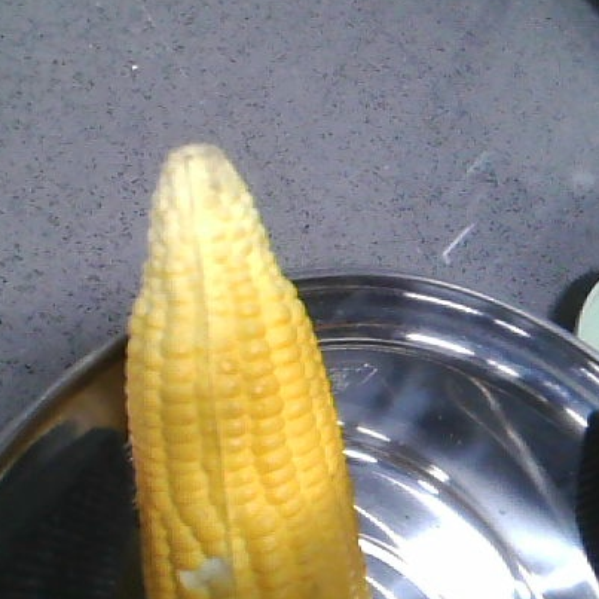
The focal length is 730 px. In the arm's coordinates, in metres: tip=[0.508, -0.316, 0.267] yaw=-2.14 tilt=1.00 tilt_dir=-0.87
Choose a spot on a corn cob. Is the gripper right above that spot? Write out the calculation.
Corn cob: at (253, 561)
Going straight down, the gripper lands at: (280, 518)
Error right in the picture ≈ -0.003 m
Error up in the picture ≈ -0.008 m
Picture right, in the arm's axes = (cos(yaw), sin(yaw)) = (cos(-2.14), sin(-2.14)) = (-0.539, -0.842)
Picture up, in the arm's axes = (-sin(yaw), cos(yaw)) = (0.842, -0.539)
Move = error right · picture right + error up · picture up = -0.003 · (-0.539, -0.842) + (-0.008) · (0.842, -0.539) = (-0.005, 0.007) m
Target = tip + move = (0.508, -0.316) + (-0.005, 0.007) = (0.503, -0.309) m
Distance to move = √((-0.005)² + 0.007²) = 0.009 m
Lined up (within 0.02 m)? 0.009 < 0.02, so yes
